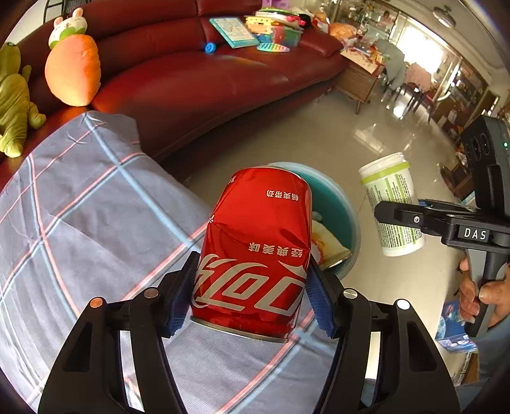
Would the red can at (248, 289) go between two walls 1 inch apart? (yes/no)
No
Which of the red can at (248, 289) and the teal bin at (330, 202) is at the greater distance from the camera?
The teal bin
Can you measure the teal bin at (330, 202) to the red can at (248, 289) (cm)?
33.9 centimetres
